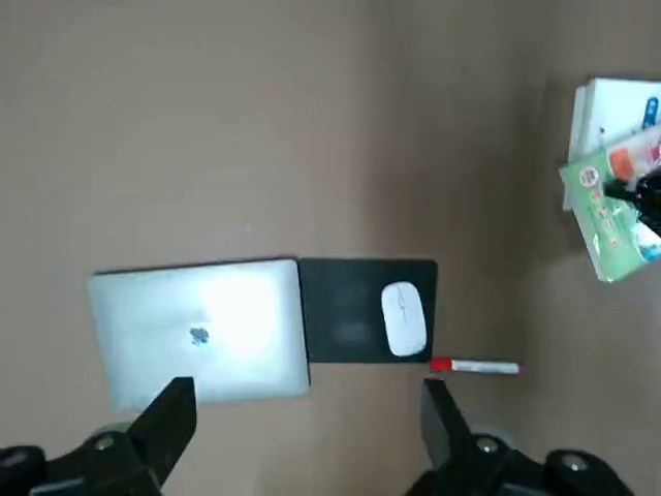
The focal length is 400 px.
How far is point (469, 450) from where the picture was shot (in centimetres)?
9.5

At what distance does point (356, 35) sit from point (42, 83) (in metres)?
0.43

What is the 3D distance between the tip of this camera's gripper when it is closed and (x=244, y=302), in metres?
0.45

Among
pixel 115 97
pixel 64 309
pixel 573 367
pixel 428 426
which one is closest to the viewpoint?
pixel 428 426

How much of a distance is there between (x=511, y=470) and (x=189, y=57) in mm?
595

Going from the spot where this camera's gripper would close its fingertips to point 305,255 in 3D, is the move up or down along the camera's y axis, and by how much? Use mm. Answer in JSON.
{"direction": "up", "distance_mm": 48}

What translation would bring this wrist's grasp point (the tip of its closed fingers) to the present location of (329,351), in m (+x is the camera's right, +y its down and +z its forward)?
(0.005, 0.099, 0.456)

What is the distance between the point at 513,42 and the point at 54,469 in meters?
0.65

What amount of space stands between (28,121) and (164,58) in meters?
0.21

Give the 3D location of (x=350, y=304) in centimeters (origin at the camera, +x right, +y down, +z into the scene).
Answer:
(2.7, 7.5, 59.9)

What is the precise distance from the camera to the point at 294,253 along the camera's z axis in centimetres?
58.7

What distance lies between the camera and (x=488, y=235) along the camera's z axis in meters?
0.59

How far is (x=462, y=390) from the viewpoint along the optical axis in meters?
0.63

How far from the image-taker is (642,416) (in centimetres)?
65.0

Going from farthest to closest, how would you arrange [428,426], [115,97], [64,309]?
1. [64,309]
2. [115,97]
3. [428,426]

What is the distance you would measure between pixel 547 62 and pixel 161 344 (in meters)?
0.69

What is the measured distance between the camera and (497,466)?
0.291 feet

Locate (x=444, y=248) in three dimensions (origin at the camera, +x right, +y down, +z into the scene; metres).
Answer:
(0.166, -0.008, 0.593)

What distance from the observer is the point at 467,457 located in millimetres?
92

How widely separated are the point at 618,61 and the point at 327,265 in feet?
1.64

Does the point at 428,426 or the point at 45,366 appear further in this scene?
the point at 45,366

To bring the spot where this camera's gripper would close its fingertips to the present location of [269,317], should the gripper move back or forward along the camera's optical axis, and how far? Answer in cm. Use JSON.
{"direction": "forward", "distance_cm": 43.5}

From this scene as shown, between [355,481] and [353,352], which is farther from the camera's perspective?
[355,481]

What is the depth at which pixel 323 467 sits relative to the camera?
0.65 metres

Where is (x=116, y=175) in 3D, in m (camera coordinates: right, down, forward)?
(-0.304, -0.111, 0.560)

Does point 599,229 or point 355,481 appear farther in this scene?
point 355,481

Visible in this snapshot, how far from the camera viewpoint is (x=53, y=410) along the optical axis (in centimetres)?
61.3
